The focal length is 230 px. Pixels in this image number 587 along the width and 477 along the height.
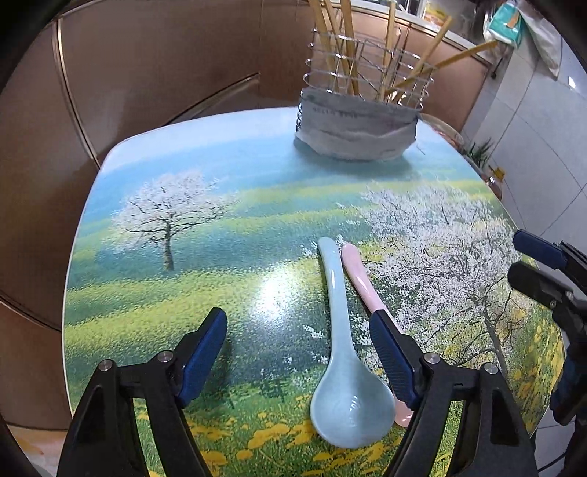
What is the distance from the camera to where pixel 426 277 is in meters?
0.17

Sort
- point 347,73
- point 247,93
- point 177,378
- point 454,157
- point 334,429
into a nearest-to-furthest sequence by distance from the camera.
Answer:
point 177,378 → point 334,429 → point 347,73 → point 454,157 → point 247,93

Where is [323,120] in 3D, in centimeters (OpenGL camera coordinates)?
(2.5, 12.9, -19.9)

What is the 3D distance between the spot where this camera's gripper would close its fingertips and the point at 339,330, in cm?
3.2

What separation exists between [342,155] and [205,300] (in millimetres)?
199

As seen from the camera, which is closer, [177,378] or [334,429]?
[177,378]

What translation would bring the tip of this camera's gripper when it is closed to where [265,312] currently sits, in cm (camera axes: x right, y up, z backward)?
(-2.2, -0.7, -1.8)

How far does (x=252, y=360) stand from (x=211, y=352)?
0.165 feet

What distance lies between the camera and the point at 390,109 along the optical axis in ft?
0.61

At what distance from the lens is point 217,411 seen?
0.11 m

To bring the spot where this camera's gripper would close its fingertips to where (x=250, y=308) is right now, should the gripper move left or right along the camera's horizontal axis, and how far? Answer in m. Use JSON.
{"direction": "left", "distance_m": 0.032}

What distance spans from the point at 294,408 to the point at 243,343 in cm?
5.4

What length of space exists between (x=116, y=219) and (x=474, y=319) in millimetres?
361

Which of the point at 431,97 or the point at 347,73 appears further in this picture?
the point at 431,97

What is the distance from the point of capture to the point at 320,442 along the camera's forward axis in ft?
0.34

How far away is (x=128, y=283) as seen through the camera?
0.468 feet

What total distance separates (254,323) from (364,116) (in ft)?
0.69

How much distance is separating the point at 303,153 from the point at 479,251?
0.779 ft

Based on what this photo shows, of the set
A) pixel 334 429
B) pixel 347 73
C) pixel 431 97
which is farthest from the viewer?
pixel 431 97

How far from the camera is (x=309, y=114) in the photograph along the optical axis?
202 millimetres

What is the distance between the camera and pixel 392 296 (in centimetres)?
16.3

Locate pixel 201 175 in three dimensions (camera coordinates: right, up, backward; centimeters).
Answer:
(-10.1, 7.8, -21.1)

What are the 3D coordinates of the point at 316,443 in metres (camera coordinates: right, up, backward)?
(0.012, -0.122, -0.104)

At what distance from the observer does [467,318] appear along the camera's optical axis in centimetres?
15.7

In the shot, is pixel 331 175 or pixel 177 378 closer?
pixel 177 378

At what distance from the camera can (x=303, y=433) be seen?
107 millimetres

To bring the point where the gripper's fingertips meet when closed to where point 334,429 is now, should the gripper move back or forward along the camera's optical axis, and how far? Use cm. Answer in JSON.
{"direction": "back", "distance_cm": 3.9}
